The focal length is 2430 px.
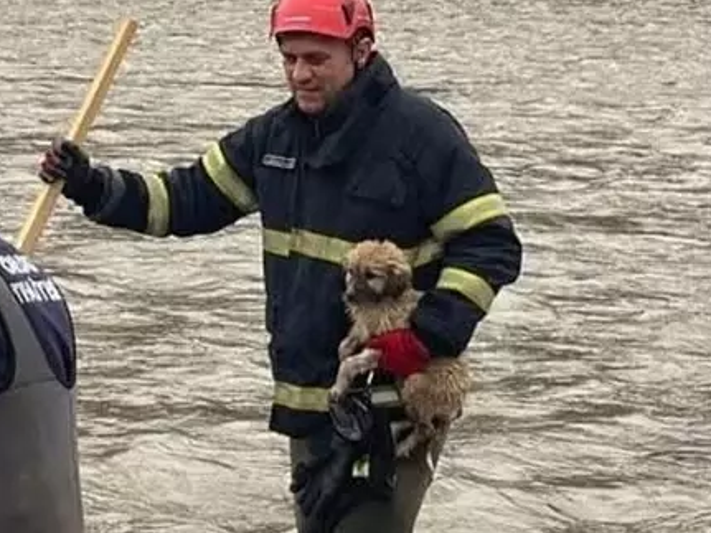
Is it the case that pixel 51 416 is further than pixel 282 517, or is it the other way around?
pixel 282 517

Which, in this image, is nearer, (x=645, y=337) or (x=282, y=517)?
(x=282, y=517)

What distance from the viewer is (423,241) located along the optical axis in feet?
24.8

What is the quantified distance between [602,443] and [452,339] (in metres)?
4.44

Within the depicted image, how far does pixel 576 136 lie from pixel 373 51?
13711 mm

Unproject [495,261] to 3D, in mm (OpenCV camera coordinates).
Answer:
(424, -14, 7443)

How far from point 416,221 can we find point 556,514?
332 cm

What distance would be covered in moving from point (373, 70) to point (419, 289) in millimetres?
694

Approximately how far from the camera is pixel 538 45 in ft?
88.7

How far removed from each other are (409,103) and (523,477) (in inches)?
152

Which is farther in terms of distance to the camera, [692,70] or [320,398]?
[692,70]

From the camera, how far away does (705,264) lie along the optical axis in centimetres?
1589

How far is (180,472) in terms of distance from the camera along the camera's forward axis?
10.9 m

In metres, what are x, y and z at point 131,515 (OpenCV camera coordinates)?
(-0.95, 1.05, 10.22)

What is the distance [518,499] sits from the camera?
10704mm

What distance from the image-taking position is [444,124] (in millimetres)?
7500

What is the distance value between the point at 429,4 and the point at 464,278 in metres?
23.7

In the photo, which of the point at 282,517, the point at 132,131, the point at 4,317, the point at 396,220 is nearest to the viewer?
the point at 4,317

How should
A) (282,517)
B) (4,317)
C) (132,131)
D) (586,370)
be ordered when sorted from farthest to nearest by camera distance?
(132,131), (586,370), (282,517), (4,317)

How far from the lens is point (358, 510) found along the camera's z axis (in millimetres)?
7670

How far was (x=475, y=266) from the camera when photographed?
7415mm

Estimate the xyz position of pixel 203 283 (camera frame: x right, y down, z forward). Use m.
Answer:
(-0.94, 0.10, 15.09)

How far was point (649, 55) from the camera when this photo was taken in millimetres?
26555
